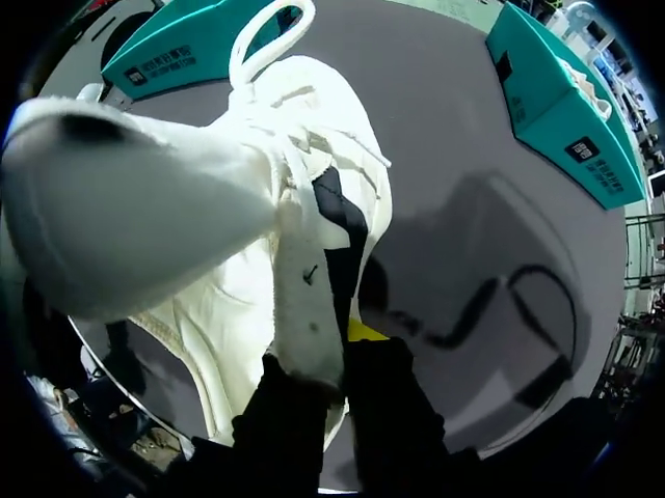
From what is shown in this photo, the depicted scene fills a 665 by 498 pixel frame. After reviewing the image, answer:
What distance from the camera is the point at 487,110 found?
220mm

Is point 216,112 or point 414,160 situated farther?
point 216,112

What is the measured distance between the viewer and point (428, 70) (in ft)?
0.757

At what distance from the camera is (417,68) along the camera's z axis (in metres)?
0.231

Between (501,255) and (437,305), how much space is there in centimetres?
9.8

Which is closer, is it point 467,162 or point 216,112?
point 467,162

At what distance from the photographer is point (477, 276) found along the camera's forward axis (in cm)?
20.1

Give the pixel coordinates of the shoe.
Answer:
(197,208)

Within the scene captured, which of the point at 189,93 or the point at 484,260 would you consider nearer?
the point at 484,260

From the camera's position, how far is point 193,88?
249mm

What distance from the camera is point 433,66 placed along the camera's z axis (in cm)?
23.1

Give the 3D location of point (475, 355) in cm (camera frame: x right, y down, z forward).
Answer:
(15.9, 13.5, 19.1)

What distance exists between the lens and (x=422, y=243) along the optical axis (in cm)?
20.8

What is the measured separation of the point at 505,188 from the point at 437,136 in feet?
0.351

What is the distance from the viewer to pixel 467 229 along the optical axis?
0.206m

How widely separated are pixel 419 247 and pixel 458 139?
0.144 meters

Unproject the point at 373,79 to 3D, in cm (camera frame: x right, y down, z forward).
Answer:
(4.7, -20.9, 23.1)

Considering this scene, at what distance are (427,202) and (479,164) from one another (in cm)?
9.3
